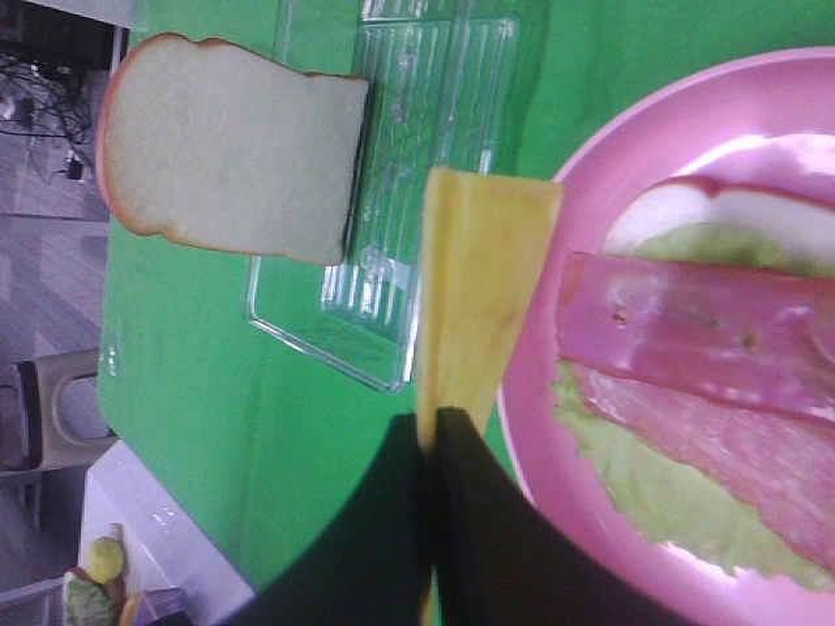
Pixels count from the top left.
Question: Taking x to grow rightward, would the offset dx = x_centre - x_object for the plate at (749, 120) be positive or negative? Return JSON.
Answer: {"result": "negative"}

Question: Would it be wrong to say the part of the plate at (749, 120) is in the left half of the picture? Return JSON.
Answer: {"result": "yes"}

